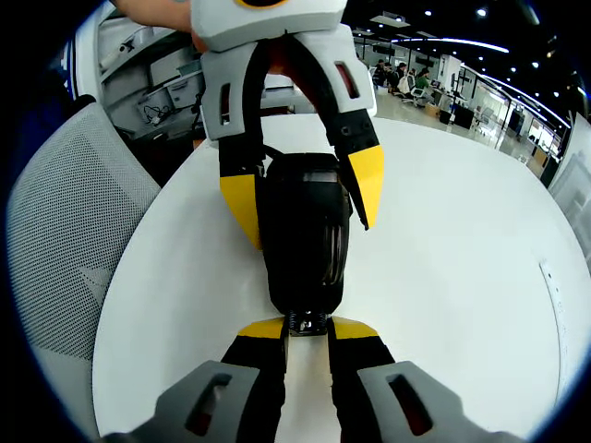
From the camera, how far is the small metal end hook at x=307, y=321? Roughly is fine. Approx. 11 centimeters
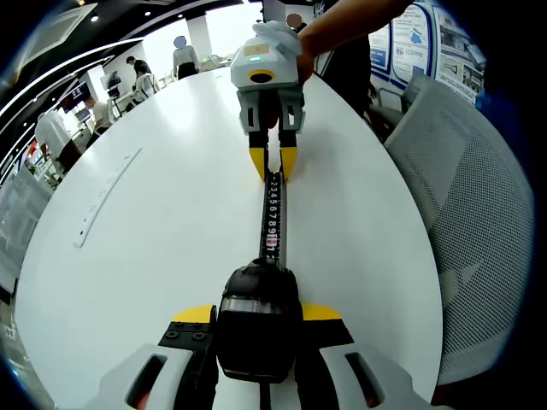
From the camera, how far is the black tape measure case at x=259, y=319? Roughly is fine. Approx. 7 centimeters
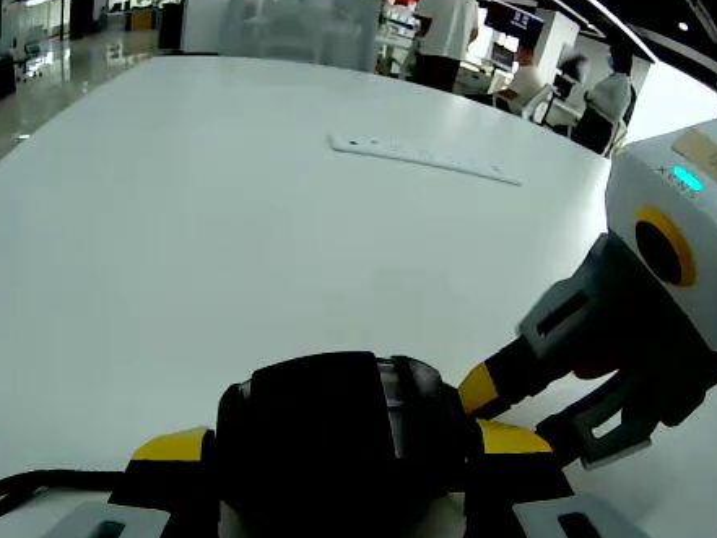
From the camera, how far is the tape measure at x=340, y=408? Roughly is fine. Approx. 8 centimeters
